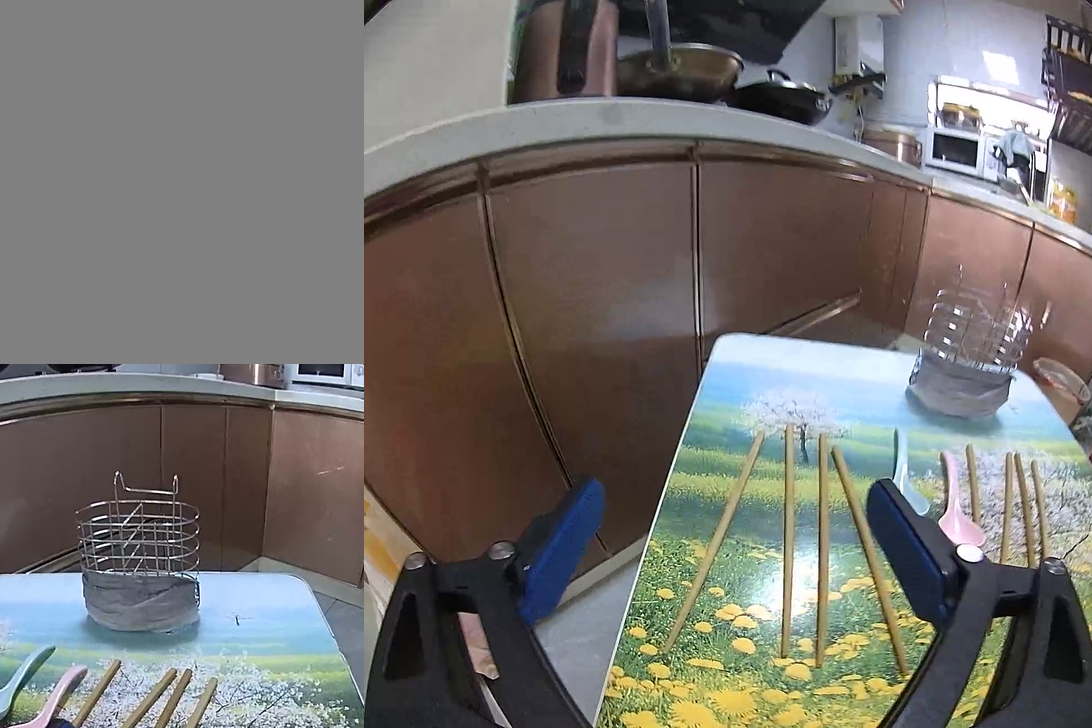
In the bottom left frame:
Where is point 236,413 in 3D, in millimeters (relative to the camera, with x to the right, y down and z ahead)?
(165, -445, 1108)

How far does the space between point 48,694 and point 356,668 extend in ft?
3.152

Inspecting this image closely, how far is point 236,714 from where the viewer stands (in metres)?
0.298

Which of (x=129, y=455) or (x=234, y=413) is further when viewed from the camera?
(x=234, y=413)

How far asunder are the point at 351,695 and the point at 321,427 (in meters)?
1.101

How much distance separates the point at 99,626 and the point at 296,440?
1099 mm

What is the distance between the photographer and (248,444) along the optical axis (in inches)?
47.80

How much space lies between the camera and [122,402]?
0.765 meters

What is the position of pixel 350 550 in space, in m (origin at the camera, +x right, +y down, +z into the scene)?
(0.634, 0.000, 1.233)

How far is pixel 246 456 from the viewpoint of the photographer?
1.224m

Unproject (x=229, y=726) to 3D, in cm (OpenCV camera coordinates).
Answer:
(4.1, 16.1, 28.4)

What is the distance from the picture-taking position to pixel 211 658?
374 millimetres

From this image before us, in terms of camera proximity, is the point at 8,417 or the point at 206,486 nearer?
the point at 8,417

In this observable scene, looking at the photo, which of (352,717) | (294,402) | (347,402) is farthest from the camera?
(294,402)

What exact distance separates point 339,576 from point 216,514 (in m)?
0.564

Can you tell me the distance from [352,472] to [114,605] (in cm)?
106.4

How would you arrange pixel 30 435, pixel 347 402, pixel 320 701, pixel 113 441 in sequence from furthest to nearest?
pixel 347 402
pixel 113 441
pixel 30 435
pixel 320 701

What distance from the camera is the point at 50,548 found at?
0.719 metres

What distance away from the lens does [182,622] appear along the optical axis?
0.414 metres

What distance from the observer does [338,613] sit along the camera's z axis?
1236 mm

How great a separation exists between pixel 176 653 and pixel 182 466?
0.691m

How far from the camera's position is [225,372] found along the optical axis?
5.367 feet
